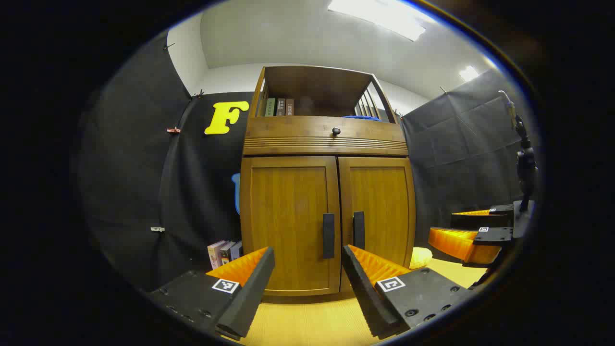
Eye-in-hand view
- Straight-line distance, the dark vertical handle at (x=328, y=235) to the wooden shoe cabinet at (x=326, y=143)? Measure in centimetres. Number only.
= 29.3
- distance camera the dark vertical handle at (x=328, y=235)
Measure in centimetres. Number only.
= 36.5
- In this picture, how far from the camera is the wooden shoe cabinet at (x=326, y=143)? Measure in centimetres. Number only.
= 44.8
- How much is the distance from point (x=272, y=199) to point (x=263, y=62)? Measure in centimetres. Number only.
= 231.5
